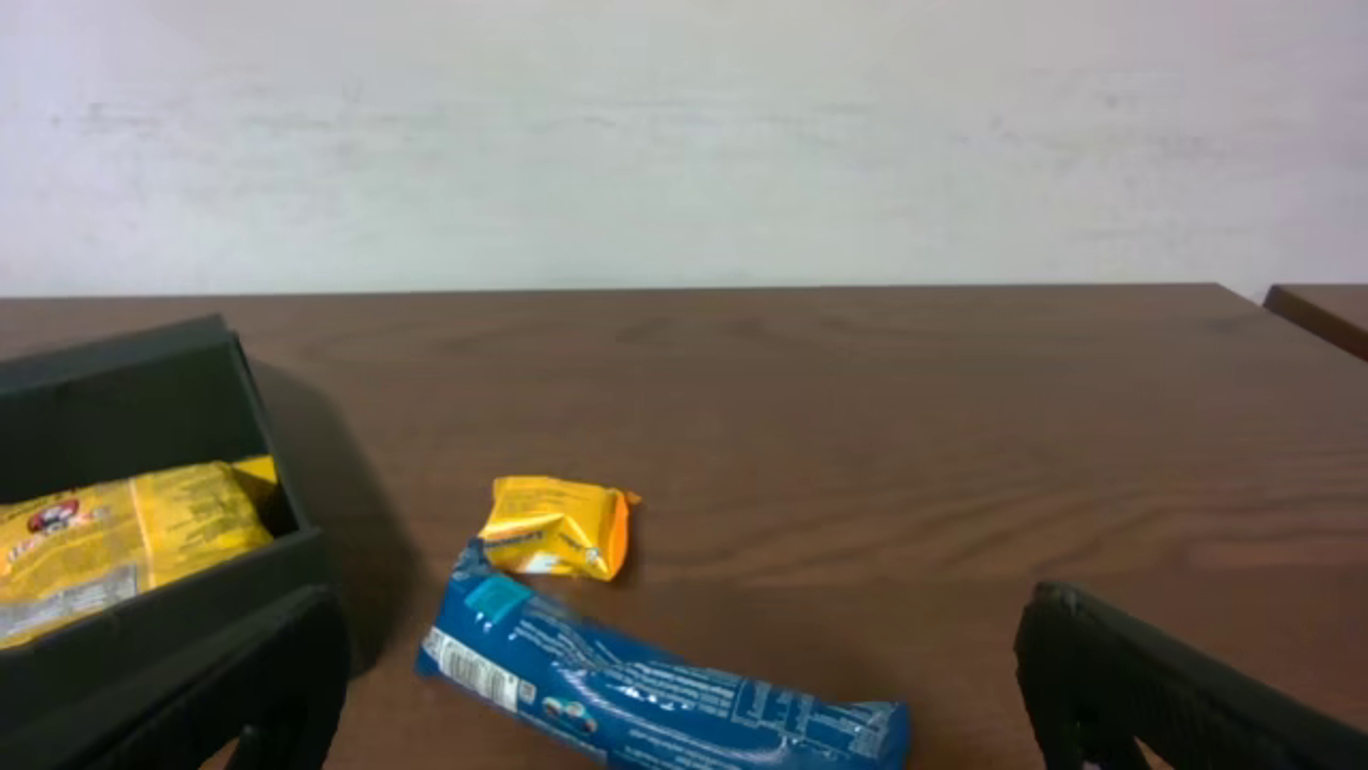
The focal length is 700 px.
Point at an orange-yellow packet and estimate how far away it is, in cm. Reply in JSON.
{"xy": [554, 531], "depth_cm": 30.8}
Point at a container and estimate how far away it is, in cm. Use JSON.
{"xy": [129, 386], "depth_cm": 32.6}
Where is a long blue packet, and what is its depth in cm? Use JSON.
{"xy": [640, 689], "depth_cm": 22.8}
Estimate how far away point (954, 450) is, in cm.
40.6
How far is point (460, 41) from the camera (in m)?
0.516
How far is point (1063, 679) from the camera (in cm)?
8.4
